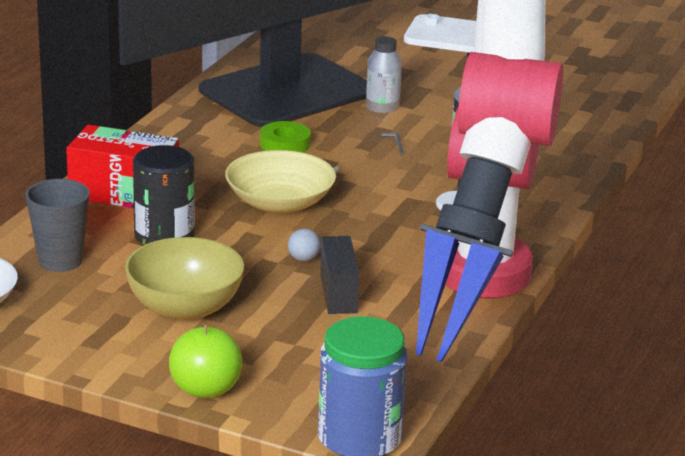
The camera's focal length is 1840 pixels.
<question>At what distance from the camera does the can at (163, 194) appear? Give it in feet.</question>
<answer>7.2 feet.</answer>
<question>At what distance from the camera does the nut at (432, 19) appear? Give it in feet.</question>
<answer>7.4 feet.</answer>
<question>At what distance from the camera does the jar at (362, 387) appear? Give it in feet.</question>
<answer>6.0 feet.</answer>
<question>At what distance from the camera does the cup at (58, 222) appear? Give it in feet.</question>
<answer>7.0 feet.</answer>
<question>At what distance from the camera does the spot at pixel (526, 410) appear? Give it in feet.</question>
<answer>11.0 feet.</answer>
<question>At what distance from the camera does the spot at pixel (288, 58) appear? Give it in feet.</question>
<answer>8.7 feet.</answer>
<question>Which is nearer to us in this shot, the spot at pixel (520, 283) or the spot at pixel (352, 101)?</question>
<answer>The spot at pixel (520, 283).</answer>
